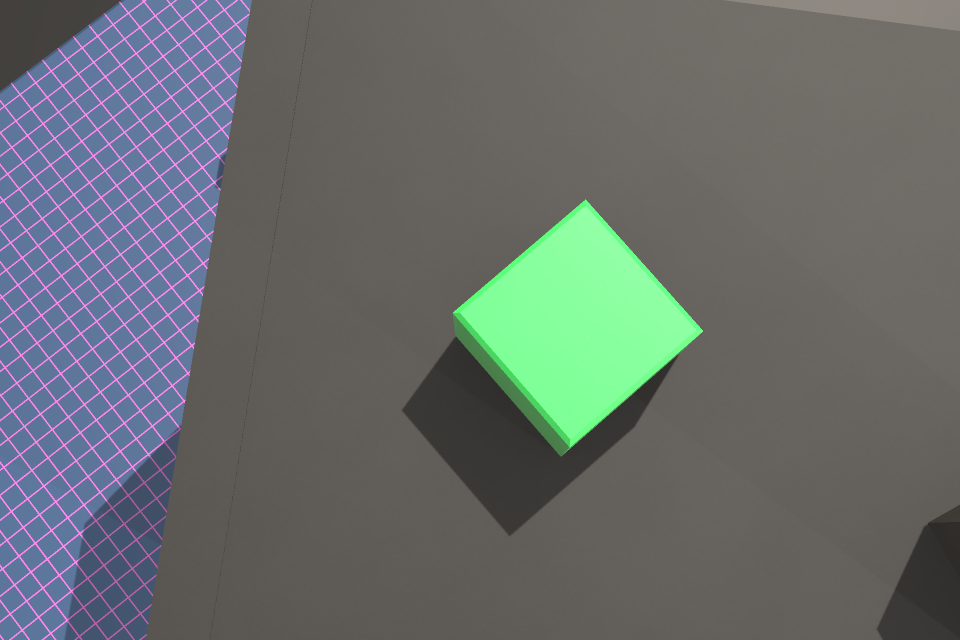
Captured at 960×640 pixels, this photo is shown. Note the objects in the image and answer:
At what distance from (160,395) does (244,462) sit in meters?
0.366

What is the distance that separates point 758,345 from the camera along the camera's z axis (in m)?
0.350

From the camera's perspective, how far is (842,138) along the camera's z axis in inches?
14.06

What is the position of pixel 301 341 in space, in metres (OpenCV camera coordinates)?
(-0.042, 0.005, 0.350)

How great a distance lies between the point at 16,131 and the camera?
0.718m

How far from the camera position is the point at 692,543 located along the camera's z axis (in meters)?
0.343

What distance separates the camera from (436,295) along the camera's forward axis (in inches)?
13.84

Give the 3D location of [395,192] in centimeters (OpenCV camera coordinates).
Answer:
(-2.0, -3.0, 35.5)

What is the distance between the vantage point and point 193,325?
0.704m

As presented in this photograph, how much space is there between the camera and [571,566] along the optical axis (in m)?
0.342

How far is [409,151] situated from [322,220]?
0.087 ft

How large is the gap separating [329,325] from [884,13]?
202mm

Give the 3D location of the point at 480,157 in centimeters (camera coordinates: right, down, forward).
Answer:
(0.0, -3.9, 35.7)

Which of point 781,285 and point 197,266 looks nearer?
point 781,285

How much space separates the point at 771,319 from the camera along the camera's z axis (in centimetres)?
35.1

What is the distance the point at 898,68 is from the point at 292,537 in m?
0.182

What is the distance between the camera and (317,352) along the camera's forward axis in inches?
13.77

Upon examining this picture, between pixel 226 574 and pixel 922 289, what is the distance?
17.6cm

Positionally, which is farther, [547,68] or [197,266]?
[197,266]

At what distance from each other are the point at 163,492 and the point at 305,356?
36.6cm
